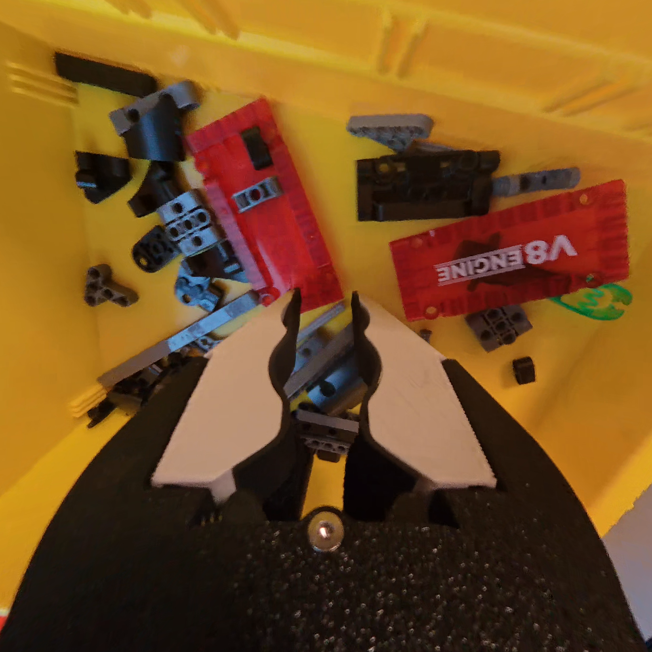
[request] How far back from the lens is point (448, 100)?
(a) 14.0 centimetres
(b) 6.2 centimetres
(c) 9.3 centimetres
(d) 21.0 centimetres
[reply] (c) 9.3 centimetres
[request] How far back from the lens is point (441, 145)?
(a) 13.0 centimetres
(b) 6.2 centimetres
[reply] (a) 13.0 centimetres
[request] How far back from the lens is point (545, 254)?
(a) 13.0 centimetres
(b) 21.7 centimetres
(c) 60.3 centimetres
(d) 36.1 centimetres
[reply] (a) 13.0 centimetres
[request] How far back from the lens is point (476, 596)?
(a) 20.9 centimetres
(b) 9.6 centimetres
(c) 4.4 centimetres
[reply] (c) 4.4 centimetres
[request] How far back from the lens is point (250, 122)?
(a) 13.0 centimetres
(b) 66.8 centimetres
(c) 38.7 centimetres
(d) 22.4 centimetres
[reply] (a) 13.0 centimetres
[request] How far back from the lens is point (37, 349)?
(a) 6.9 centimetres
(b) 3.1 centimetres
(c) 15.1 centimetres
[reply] (c) 15.1 centimetres
